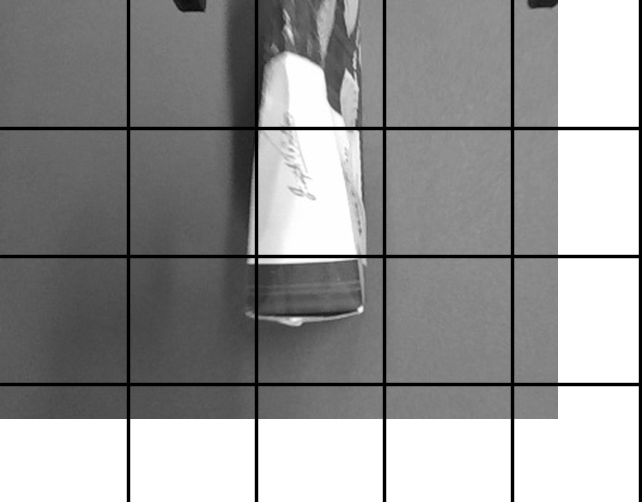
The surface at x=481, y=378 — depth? approximately 27.3 centimeters
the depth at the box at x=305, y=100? approximately 18.9 centimeters
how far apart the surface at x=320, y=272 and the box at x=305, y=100 approximately 5.9 centimeters
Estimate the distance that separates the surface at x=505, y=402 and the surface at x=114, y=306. approximately 20.9 centimeters
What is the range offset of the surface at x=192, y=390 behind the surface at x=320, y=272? approximately 10.9 centimeters
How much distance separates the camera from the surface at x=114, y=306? approximately 30.5 centimeters
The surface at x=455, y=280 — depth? approximately 28.1 centimeters
